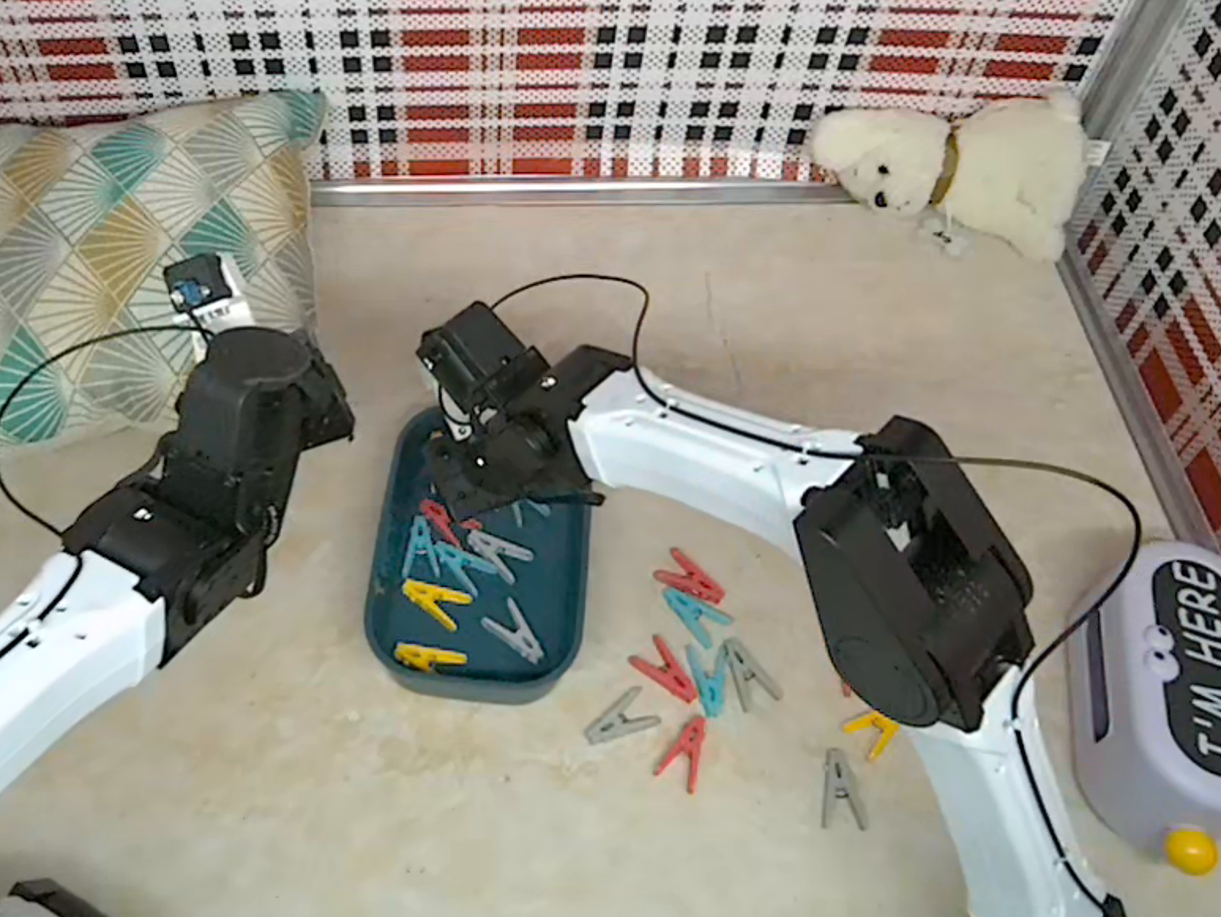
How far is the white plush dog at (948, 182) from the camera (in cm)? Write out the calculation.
True span ≈ 14.3 cm
Edge pixels: (948, 112), (948, 253)
Span in the image = 253 − 112 = 141 px
Focal length ≈ 1160 px
Depth = focal length × true span ÷ span in the image = 1160 × 14.3 ÷ 141 = 117.6 cm
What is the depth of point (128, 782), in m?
0.856
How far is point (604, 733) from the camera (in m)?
0.869
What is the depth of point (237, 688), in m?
0.907
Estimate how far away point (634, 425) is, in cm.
67.1
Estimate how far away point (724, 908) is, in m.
0.806
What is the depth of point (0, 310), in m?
0.939
